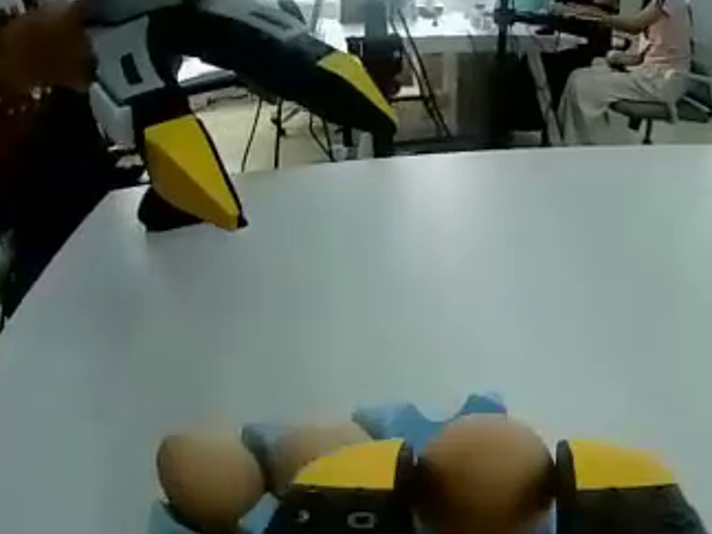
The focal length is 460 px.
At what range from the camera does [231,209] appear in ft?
0.469

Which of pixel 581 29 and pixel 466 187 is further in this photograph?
pixel 581 29

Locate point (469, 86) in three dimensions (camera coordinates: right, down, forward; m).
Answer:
(0.544, -0.913, 2.160)

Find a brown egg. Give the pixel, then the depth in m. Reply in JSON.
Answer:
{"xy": [484, 486], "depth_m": 0.096}

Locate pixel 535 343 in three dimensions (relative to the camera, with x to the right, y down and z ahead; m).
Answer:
(0.099, 0.045, 0.244)

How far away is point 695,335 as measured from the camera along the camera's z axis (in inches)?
8.74

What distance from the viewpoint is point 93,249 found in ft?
1.302

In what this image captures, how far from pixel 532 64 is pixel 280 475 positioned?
78.67 inches

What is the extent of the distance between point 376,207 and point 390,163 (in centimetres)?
10.6

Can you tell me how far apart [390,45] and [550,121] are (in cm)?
149.6

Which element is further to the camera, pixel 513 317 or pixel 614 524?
pixel 513 317

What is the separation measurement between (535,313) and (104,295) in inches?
12.60

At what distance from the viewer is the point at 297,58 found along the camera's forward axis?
183 millimetres

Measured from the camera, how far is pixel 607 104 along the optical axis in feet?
5.010

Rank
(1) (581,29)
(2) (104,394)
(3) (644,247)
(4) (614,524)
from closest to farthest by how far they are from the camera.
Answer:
(4) (614,524) → (2) (104,394) → (3) (644,247) → (1) (581,29)

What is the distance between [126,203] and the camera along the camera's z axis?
0.481 metres

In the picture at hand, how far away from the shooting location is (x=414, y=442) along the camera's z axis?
0.575ft

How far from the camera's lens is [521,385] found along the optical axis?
221mm
